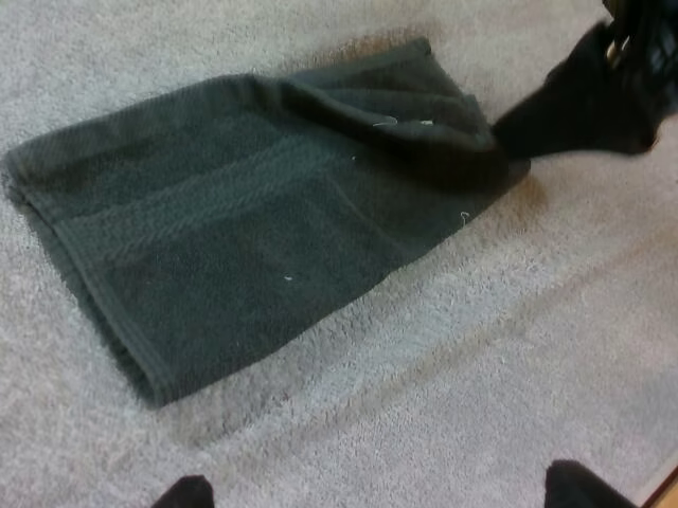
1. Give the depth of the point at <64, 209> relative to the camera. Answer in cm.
28.2
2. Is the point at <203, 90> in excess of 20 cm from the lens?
Yes
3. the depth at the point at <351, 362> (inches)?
12.7
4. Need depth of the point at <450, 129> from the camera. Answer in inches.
15.9
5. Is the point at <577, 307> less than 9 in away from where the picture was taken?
No
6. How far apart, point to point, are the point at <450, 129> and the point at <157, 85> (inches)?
7.0
